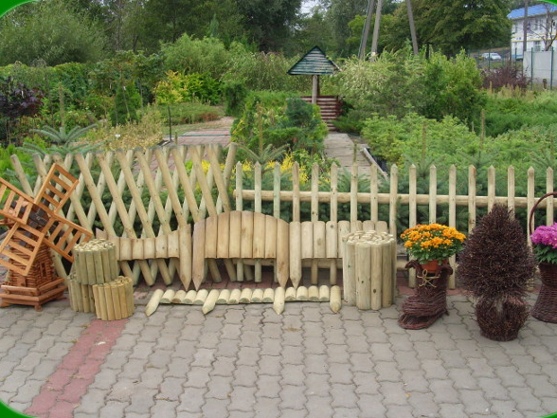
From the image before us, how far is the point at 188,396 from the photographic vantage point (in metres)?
4.82

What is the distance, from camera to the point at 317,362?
5289 mm

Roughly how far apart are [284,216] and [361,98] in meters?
11.1

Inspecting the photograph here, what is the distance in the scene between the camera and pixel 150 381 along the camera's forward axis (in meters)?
5.06

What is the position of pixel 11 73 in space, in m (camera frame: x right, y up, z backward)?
(-7.47, 3.80, -18.52)

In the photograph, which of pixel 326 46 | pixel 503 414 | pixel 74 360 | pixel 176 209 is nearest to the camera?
pixel 503 414

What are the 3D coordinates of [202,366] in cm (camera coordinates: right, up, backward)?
(-61, -126, -528)

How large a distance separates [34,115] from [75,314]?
9.70 metres

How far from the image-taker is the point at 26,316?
6.41 m

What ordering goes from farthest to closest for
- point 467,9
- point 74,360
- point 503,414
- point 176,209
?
1. point 467,9
2. point 176,209
3. point 74,360
4. point 503,414

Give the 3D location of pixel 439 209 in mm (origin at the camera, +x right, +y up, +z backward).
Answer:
(1715, 0, -6992)

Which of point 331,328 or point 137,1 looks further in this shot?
point 137,1

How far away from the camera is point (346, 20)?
51709 millimetres

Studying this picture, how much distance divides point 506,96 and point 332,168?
57.5 ft

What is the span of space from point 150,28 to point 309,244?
35.0 m

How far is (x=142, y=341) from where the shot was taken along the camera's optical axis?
5.76m

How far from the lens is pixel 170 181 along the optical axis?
6.92 m

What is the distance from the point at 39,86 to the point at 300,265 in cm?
1529

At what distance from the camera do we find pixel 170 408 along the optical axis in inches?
184

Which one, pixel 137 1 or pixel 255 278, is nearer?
pixel 255 278

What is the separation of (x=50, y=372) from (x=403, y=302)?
3235 mm

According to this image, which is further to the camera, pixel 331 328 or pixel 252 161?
pixel 252 161

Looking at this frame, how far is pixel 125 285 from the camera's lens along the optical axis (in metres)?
6.22
